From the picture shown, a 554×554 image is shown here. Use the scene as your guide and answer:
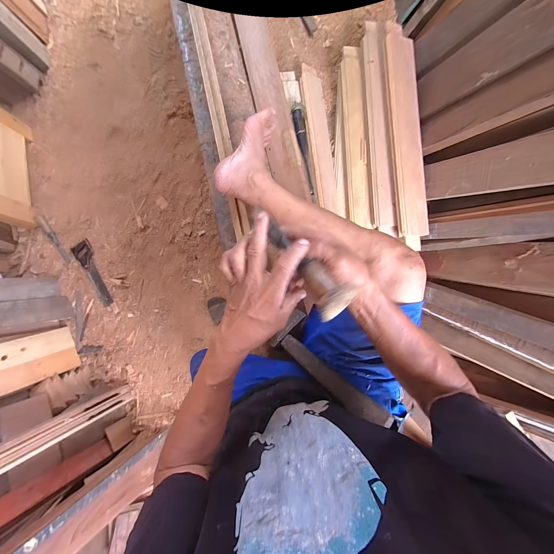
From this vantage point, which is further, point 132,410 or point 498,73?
point 132,410

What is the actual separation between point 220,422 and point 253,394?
0.511 feet

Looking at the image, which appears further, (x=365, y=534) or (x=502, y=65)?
(x=502, y=65)

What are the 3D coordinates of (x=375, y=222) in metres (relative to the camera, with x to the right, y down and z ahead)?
(0.326, -0.182, 0.797)

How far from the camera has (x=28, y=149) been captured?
1.249 metres

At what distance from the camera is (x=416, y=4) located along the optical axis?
779 millimetres

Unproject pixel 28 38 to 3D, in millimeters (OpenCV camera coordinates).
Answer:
(-1285, -1230, 1245)

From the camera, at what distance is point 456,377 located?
0.337 m

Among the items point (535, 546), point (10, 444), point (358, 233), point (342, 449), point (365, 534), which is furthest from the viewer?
point (10, 444)

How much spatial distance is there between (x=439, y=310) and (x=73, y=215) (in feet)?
5.514

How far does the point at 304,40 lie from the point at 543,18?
0.694 m

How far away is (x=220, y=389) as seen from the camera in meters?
0.328

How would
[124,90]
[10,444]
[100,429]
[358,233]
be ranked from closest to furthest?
[358,233] → [10,444] → [100,429] → [124,90]

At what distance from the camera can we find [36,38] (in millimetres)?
1300

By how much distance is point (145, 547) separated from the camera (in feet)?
0.778

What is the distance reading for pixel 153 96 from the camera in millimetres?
1363

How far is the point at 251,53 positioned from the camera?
83.2 centimetres

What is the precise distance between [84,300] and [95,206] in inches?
18.93

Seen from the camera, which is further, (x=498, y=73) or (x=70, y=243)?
(x=70, y=243)

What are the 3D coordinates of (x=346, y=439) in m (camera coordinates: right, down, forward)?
(0.087, 0.202, 0.300)

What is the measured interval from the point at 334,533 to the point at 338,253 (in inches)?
10.91

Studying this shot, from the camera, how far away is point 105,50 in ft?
4.569

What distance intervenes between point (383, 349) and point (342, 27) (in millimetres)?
1153
